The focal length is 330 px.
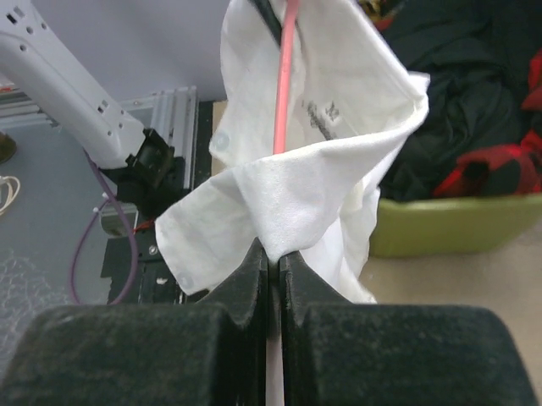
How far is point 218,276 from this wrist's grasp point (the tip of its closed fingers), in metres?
0.046

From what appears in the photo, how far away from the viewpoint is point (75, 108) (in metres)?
0.347

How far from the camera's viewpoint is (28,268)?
0.517 m

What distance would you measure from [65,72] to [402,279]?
1.524 feet

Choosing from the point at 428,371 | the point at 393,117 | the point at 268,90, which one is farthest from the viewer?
the point at 268,90

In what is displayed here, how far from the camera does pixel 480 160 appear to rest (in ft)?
0.942

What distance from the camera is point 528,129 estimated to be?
1.132 feet

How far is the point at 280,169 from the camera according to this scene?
112mm

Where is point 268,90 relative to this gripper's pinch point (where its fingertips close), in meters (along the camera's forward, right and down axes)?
(0.018, -0.003, -0.075)

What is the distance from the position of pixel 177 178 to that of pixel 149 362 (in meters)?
0.565

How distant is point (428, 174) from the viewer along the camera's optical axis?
1.025ft

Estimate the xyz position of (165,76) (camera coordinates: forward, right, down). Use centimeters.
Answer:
(67.8, -22.8, -26.9)

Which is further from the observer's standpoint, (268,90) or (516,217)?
(516,217)

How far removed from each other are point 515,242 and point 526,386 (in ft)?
1.732

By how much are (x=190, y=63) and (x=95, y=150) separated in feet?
1.138

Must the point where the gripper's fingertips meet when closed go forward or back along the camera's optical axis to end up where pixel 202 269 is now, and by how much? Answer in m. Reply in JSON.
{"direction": "forward", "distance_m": 0.031}

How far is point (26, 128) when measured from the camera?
2.297 ft

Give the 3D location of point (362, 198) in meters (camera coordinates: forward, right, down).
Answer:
(0.291, 0.075, -0.008)

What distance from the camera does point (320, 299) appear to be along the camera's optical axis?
0.080 metres

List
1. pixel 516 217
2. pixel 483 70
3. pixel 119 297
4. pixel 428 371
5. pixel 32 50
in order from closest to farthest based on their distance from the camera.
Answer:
1. pixel 428 371
2. pixel 32 50
3. pixel 516 217
4. pixel 483 70
5. pixel 119 297

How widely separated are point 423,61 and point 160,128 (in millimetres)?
483

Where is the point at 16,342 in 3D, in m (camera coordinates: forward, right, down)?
(0.455, -0.361, 0.187)

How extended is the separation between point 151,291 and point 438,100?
44.2 cm

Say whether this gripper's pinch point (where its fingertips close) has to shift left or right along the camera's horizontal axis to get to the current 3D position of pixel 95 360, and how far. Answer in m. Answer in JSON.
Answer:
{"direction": "left", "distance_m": 0.016}

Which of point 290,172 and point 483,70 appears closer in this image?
point 290,172

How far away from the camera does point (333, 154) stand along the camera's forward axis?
11.3cm

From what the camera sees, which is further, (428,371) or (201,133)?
(201,133)
